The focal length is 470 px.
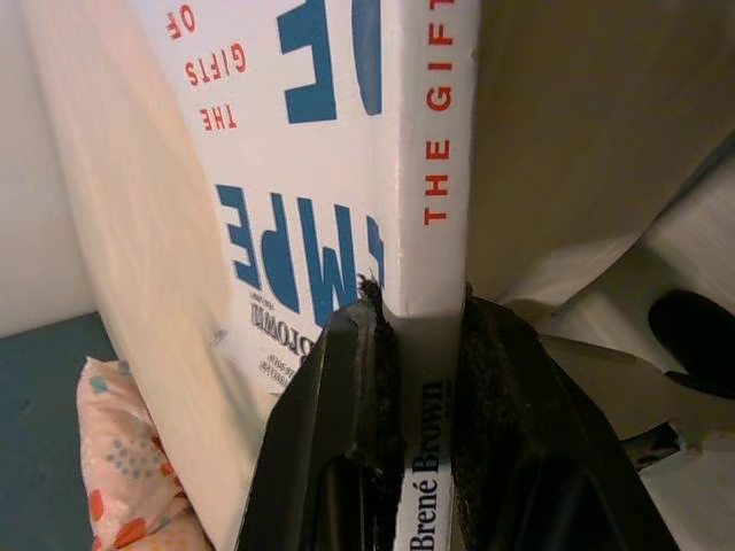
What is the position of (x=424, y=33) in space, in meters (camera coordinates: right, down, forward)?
(0.008, -0.032, 0.061)

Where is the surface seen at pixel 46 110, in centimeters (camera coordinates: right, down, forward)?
(-60.3, -30.0, 86.5)

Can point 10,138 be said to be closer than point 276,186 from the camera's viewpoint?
No

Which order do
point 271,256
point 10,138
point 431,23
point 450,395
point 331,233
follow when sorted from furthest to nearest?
point 10,138, point 271,256, point 331,233, point 450,395, point 431,23

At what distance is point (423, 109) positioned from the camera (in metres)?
0.065

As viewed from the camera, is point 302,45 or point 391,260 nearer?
point 391,260

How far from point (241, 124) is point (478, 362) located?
0.351ft

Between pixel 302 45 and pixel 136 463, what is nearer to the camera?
pixel 302 45

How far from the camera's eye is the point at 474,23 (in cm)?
6.2

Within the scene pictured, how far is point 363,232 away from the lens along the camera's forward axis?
110mm

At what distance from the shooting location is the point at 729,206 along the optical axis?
49.4 cm

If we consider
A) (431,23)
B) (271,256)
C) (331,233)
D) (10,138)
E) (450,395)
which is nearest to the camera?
(431,23)

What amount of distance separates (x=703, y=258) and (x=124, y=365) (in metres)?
1.110

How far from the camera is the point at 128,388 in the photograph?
103.6cm

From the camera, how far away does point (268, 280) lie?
16.8 cm

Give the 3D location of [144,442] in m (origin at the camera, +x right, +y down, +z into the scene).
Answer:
(-0.479, 0.369, 0.989)

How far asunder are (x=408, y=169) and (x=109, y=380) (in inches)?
45.39

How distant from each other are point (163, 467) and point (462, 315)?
1090 mm

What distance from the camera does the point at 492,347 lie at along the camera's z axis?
7.3 centimetres

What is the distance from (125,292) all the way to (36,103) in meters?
0.422

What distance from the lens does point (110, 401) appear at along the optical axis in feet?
3.308

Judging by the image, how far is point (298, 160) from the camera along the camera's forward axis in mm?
125
